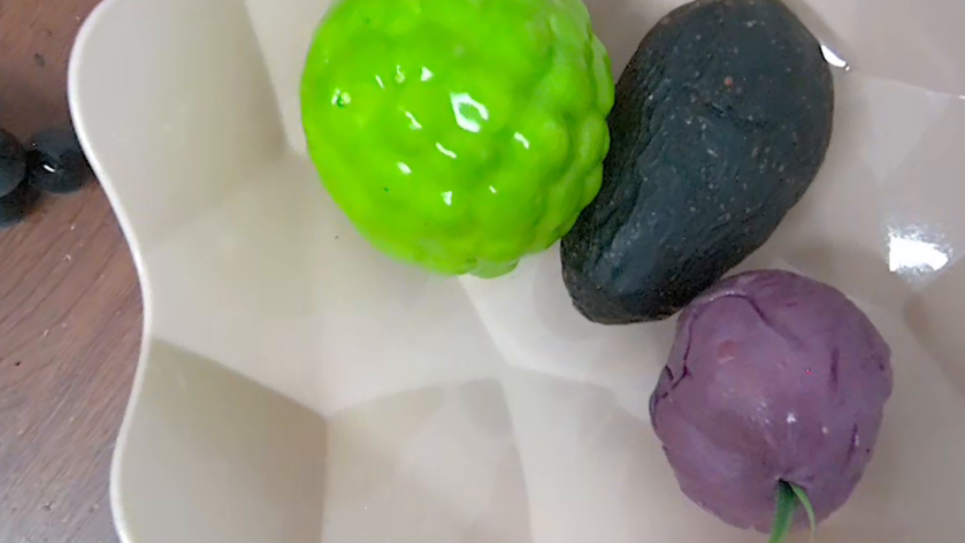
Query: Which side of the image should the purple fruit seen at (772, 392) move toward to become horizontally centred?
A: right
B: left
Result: B
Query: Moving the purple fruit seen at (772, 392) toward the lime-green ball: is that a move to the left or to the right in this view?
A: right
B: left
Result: B
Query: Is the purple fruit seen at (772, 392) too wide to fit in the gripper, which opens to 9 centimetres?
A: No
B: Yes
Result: A
